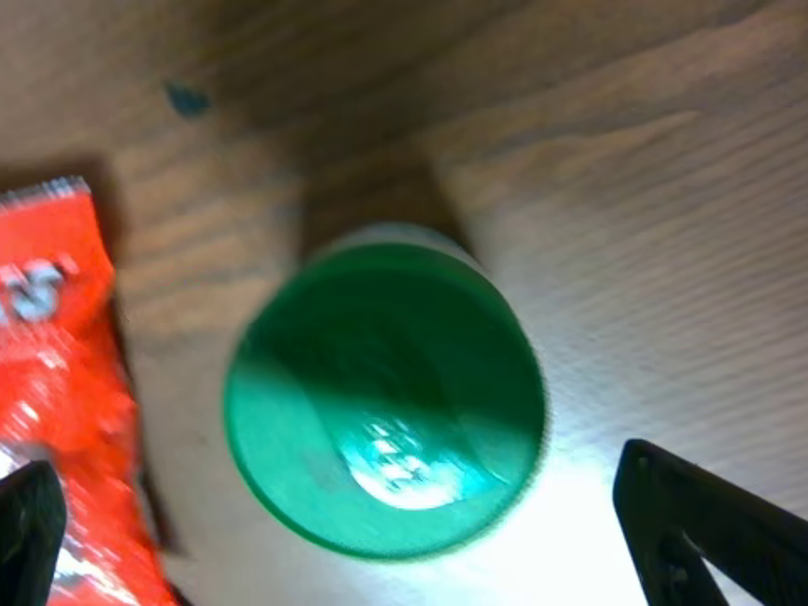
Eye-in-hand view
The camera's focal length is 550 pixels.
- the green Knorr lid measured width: 6 cm
